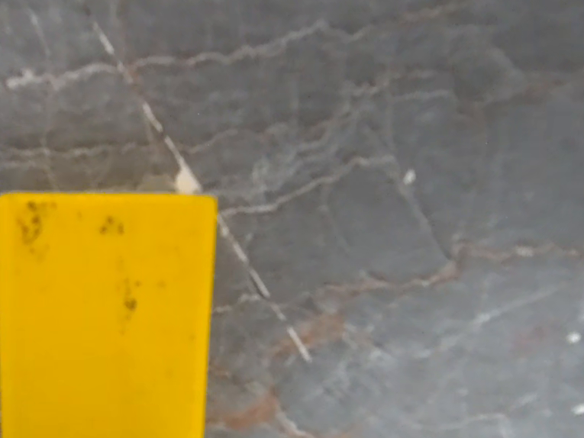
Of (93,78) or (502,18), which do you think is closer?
(93,78)

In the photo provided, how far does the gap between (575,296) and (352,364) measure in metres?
0.04

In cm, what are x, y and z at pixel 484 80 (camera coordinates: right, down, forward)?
(2.7, -1.9, 9.8)

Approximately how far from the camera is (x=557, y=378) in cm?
10.9

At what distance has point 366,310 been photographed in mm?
95

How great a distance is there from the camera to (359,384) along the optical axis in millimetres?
95

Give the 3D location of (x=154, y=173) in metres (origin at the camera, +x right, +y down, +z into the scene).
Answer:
(-0.021, -0.007, 0.079)

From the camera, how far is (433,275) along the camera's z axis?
0.323 feet

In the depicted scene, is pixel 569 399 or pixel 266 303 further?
pixel 569 399

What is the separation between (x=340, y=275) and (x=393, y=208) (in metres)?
0.01

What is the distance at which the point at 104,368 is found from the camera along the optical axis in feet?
0.21

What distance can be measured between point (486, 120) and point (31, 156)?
0.235 ft

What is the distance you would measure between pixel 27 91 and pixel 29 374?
39 mm

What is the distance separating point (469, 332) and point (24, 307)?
0.08 meters

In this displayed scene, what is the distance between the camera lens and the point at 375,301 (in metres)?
0.10

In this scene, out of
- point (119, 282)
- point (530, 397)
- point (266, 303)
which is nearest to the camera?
point (119, 282)

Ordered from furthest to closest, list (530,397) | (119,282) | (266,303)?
(530,397) → (266,303) → (119,282)

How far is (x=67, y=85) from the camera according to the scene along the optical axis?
7.4 cm

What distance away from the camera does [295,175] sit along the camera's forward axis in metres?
0.09

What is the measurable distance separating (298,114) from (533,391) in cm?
6.3

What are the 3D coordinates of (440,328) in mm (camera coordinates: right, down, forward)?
(24, 18, 100)

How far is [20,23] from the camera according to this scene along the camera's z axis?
7.0cm

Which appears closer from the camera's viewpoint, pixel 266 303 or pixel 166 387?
pixel 166 387
